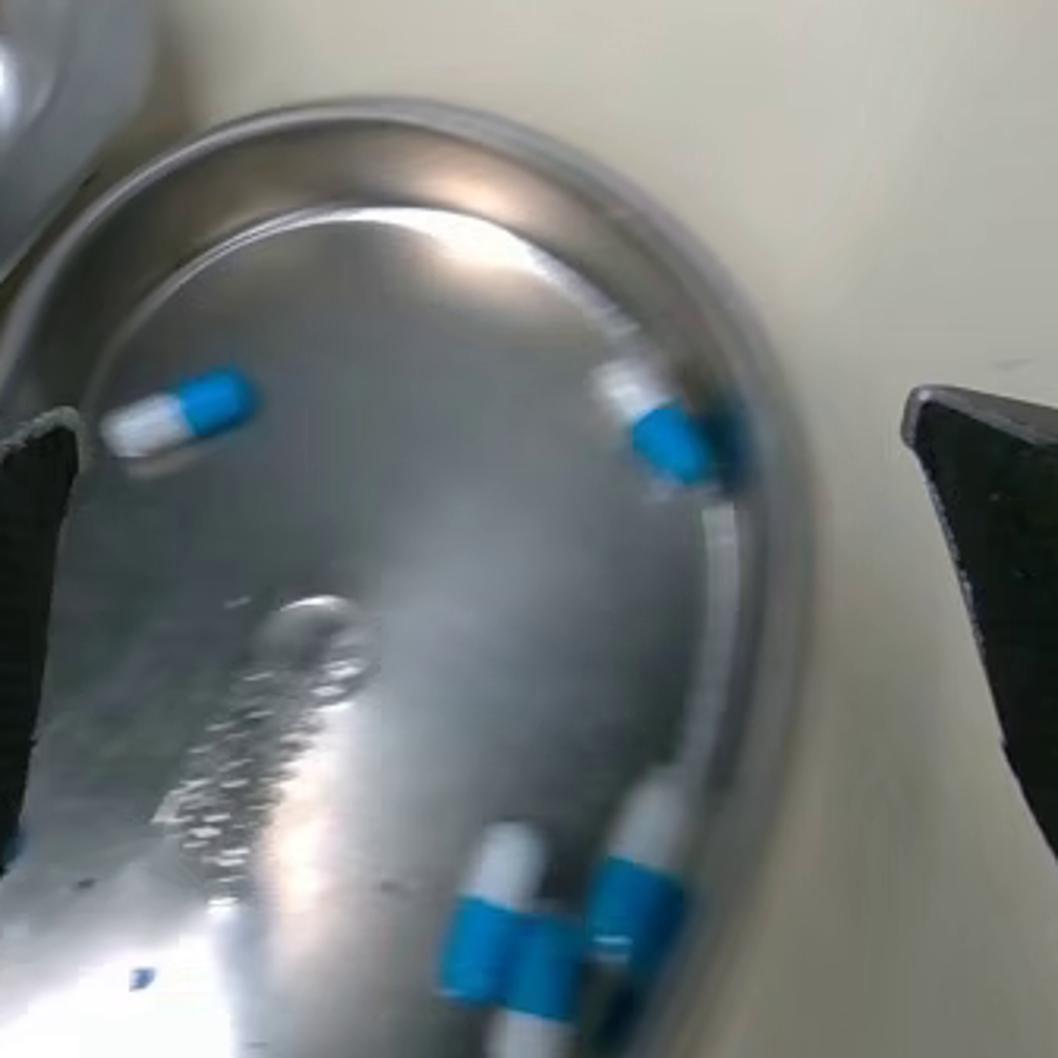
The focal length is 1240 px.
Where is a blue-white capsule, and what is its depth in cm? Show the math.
Location: (637, 908)
Endpoints: (616, 966), (679, 778)
Size in the image = sqrt((679 - 616)**2 + (966 - 778)**2) = 198 px
Physical size ~ 2.2 cm
Depth = focal length * physical size / size in the image = 1240 * 2.2 / 198 = 13.8 cm
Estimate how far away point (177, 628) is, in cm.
16.5
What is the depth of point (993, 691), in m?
0.090
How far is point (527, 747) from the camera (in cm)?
15.5
